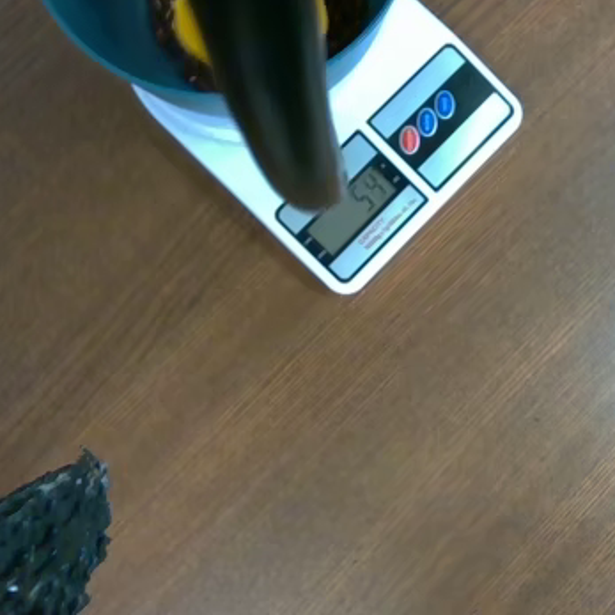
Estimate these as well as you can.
(1) What translation, sideways and vertical only, points the jaws at the blue button located at x=443, y=101? Round it. Write numbers in words.
Solution: Right three centimetres; up three centimetres.
(2) Would the hand remain short of the blue button located at x=443, y=101 following a 35 centimetres forward move along its axis? Return a boolean.
Solution: False
